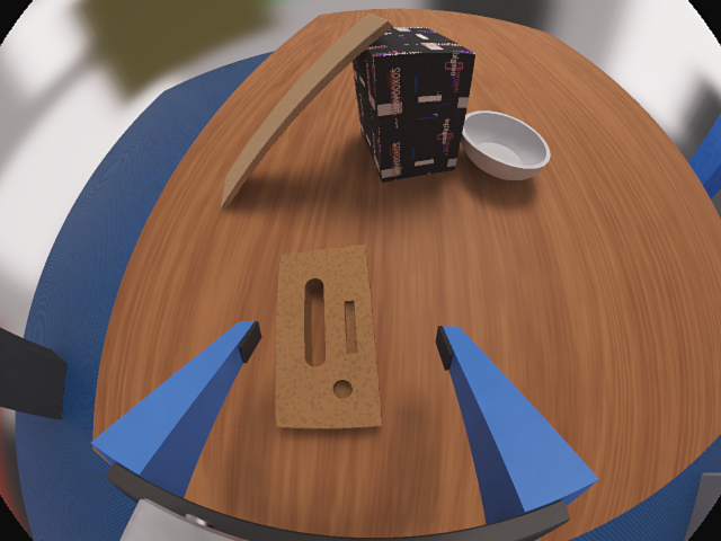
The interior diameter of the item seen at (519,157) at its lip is 8.0 cm.
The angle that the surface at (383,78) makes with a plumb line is 0°.
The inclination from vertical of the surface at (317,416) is 90°.
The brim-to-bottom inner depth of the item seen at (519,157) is 2.8 cm.
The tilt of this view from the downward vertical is 27°.
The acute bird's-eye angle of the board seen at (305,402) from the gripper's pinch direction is 85°.
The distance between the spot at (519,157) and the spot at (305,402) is 27.6 cm.
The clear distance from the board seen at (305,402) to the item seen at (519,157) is 11.9 cm.
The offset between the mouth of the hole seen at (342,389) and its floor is 0.7 cm.
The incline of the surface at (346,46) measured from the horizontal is 37°.
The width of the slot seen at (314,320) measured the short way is 1.3 cm.
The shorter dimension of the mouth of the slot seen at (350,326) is 0.6 cm.
